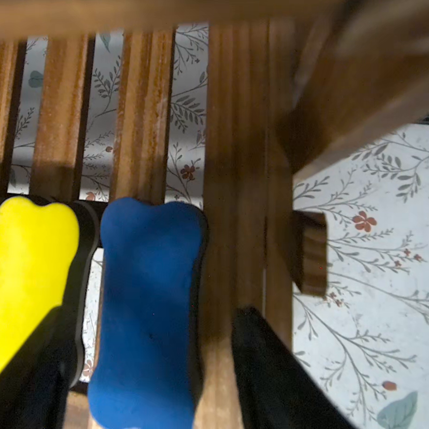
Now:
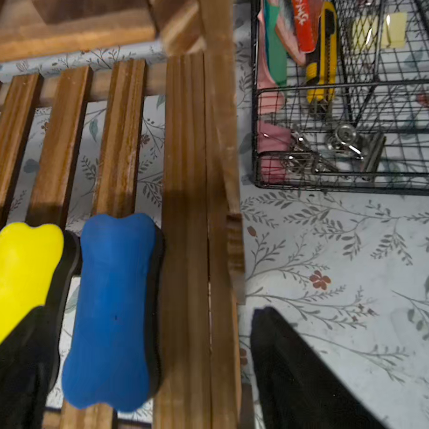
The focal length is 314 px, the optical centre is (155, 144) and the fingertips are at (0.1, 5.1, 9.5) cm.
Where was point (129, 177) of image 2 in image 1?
[158, 135]
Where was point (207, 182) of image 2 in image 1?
[268, 147]
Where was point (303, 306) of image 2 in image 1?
[340, 247]
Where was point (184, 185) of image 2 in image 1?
[235, 149]
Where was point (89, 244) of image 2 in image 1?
[111, 235]
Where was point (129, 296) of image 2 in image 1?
[166, 311]
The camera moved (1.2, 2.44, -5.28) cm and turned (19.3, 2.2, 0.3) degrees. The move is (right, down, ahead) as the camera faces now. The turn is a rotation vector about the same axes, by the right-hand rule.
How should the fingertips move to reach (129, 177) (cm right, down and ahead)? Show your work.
In image 1: (158, 135)
Lens distortion: small
Without the rotation = (158, 135) rotated by (-19.3, -2.2, -0.3) degrees = (146, 244)
Shift in y = 244 - 177 = 67 px
Pixels from centre = 244 - 144 = 100 px
Depth = (focal length · move down - pixels from centre · move ahead) / shift = (314 · 2.44 - 100 · (-5.28)) / 67 = (766.16 - (-528)) / 67 = 1294.16 / 67 = 19.3 cm
Right of the camera = (x - centre x) · depth / focal length = (129 - 155) · 19.3 / 314 = -1.6 cm
Down from the camera = (y - centre y) · depth / focal length = (177 - 144) · 19.3 / 314 = 2.0 cm
Offset = (right, down, depth) - fingertips = (-1.6, 2.0, 19.3) - (0.1, 5.1, 9.5) = (-1.7, -3.1, 9.8) cm
Would closing now pinch that exact spot? no
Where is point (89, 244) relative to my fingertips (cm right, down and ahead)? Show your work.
In image 1: (111, 235)
Lens distortion: small
Without the rotation = (111, 235) rotated by (-19.3, -2.2, -0.3) degrees = (90, 369)
Shift in y = 369 - 244 = 125 px
Pixels from centre = 369 - 144 = 225 px
Depth = (focal length · move down - pixels from centre · move ahead) / shift = (314 · 2.44 - 225 · (-5.28)) / 125 = (766.16 - (-1188)) / 125 = 1954.16 / 125 = 15.6 cm
Right of the camera ≈ -3.3 cm
Down from the camera ≈ 4.7 cm
Offset = (right, down, depth) - fingertips = (-3.3, 4.7, 15.6) - (0.1, 5.1, 9.5) = (-3.4, -0.4, 6.1) cm
Would closing now pinch that exact spot? no
